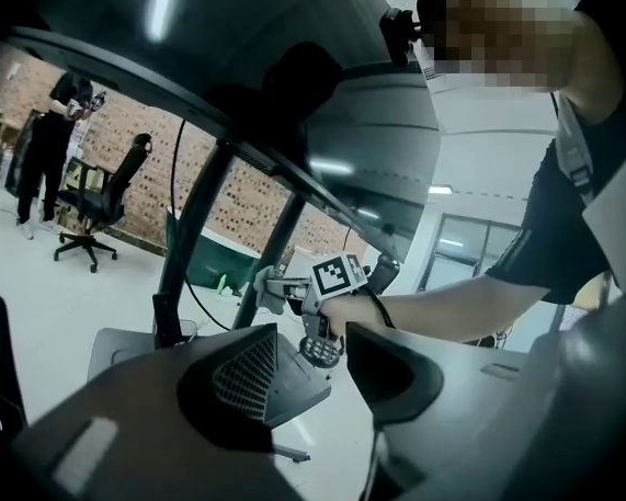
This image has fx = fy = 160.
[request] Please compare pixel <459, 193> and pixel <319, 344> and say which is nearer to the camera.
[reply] Pixel <319, 344>
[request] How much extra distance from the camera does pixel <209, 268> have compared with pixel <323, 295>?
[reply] 1.39 m
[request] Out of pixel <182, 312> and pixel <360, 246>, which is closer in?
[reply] Pixel <182, 312>
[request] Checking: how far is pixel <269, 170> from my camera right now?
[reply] 0.23 m
